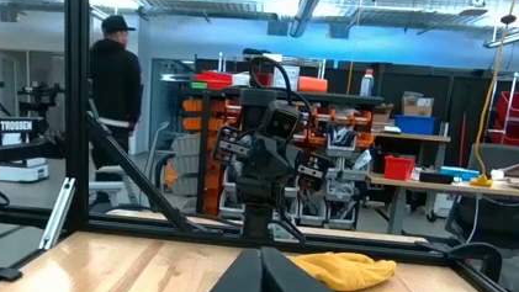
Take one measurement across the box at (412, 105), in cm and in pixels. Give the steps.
True span ~ 31.9 cm
Opposite edges: (401, 105), (432, 107)
Span in pixels = sqrt((432 - 401)**2 + (107 - 105)**2) = 31 px
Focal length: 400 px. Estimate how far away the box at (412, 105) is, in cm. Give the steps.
Distance from the camera = focal length * true span / span in pixels = 400 * 31.9 / 31 = 411.6 cm
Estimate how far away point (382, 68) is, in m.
4.504
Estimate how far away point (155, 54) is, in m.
5.141
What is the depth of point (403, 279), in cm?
67.2
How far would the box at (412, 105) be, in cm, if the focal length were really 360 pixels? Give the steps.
Distance from the camera = focal length * true span / span in pixels = 360 * 31.9 / 31 = 370.5 cm
